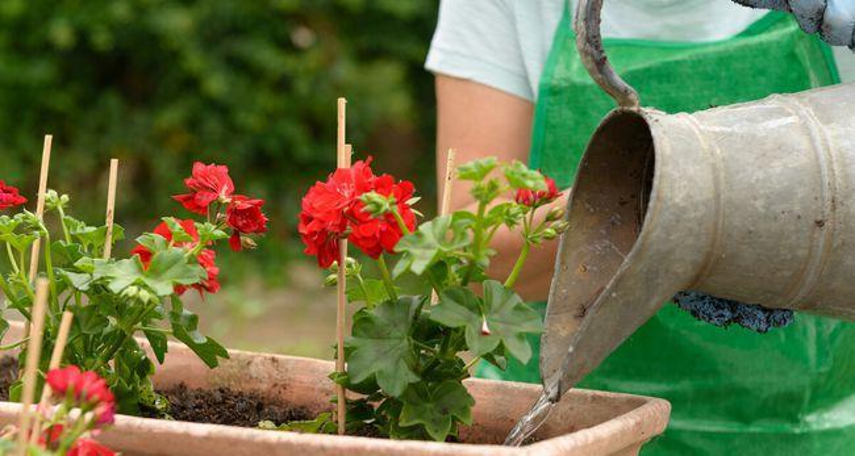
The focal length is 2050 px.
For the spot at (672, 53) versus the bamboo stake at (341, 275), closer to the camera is the bamboo stake at (341, 275).
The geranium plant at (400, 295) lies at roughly 170 cm from the camera.
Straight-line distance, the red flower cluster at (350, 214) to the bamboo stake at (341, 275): 6 cm.
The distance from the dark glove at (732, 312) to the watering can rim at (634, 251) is 20 cm.
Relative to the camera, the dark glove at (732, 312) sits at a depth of 162 cm.
